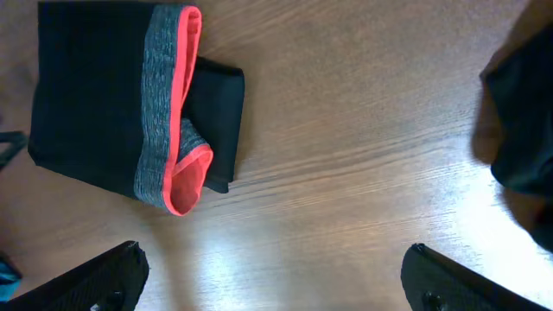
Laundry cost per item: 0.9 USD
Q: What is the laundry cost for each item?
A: 0.9 USD
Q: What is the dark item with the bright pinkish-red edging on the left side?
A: A folded piece of clothing
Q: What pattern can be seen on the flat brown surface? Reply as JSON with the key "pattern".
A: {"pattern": "wood grain"}
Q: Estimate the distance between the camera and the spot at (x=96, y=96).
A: 30.9 centimeters
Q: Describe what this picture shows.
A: A dark folded garment with grey and pinkish-red trim lies on a brown wooden surface, with another dark item at the right edge and black gripper fingers at the bottom.
